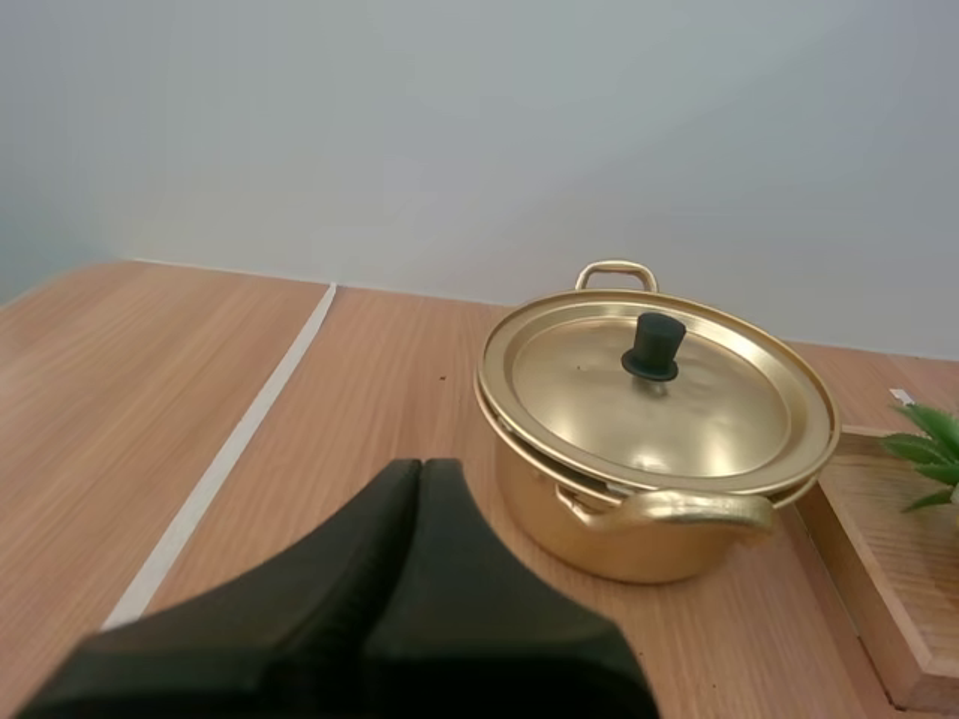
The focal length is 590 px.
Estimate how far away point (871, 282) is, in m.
0.46
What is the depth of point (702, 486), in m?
0.22
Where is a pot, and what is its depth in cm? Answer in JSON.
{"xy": [652, 444], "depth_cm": 24.5}
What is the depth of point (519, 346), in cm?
30.9
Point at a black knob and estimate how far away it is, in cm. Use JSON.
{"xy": [655, 346], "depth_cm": 27.1}
